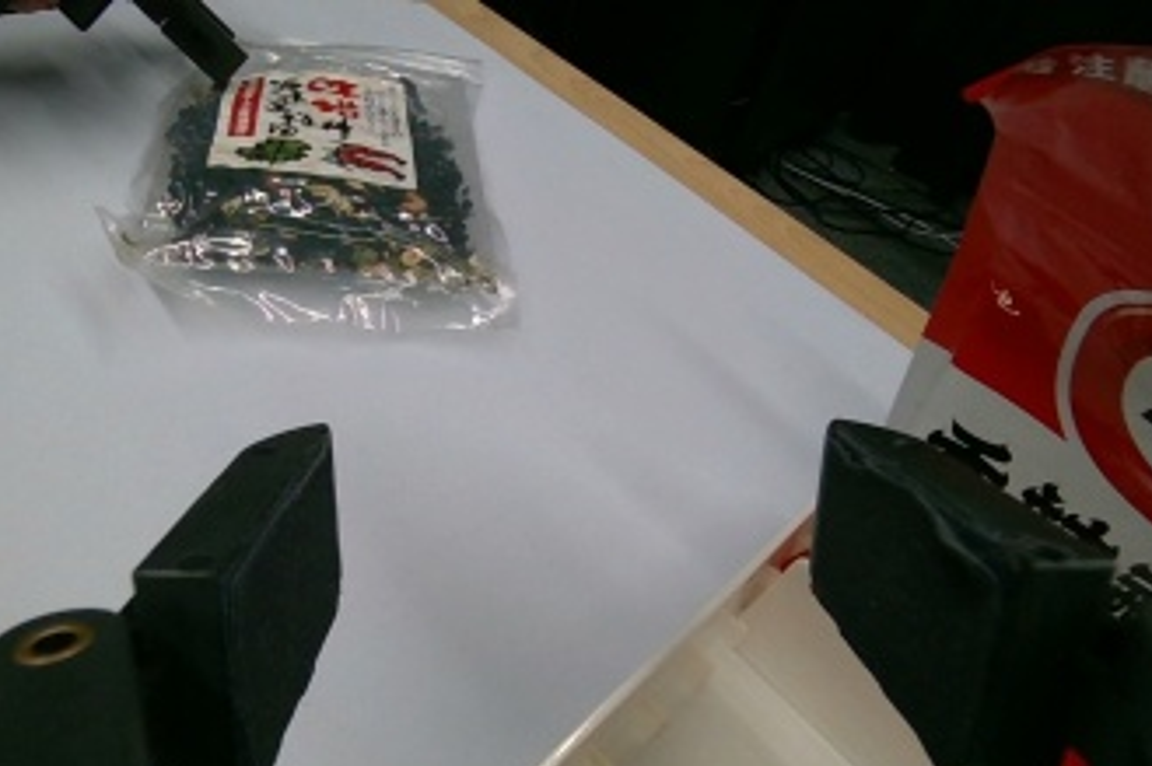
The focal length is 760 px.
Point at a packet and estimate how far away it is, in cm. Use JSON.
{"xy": [313, 218], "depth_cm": 35.4}
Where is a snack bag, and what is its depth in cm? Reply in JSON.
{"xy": [1080, 372], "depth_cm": 18.4}
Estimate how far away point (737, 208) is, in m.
0.501
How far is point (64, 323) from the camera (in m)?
0.321
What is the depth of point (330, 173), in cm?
37.4
